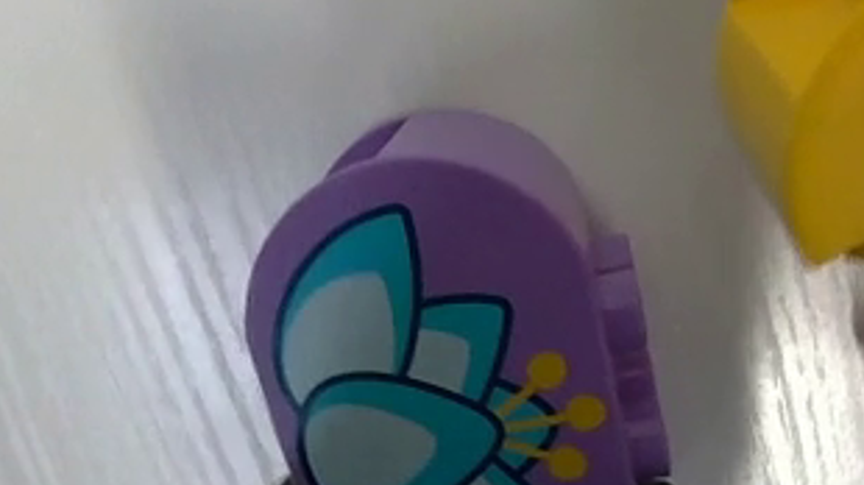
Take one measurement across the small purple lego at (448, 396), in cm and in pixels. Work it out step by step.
True size ~ 4.4 cm
Opposite edges: (285, 449), (646, 333)
Size in pixels = sqrt((646 - 285)**2 + (449 - 333)**2) = 379 px
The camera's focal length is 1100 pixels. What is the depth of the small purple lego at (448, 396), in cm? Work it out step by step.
Depth = focal length * true size / size in pixels = 1100 * 4.4 / 379 = 12.8 cm
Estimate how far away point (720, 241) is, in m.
0.143
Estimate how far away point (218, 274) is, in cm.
15.0
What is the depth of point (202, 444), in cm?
16.0
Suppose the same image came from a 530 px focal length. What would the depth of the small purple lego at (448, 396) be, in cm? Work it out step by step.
Depth = focal length * true size / size in pixels = 530 * 4.4 / 379 = 6.2 cm
